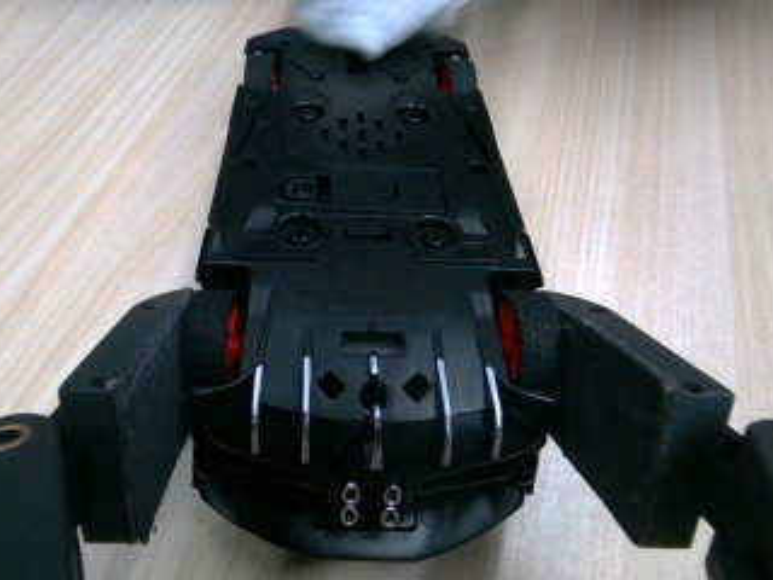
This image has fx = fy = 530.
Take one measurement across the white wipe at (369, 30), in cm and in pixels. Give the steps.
Actual size ≈ 4.2 cm
Opposite edges: (305, 30), (445, 30)
Size in the image = 445 − 305 = 140 px
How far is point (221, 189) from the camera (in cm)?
10.3
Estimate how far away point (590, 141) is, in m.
0.171
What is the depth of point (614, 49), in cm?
19.5
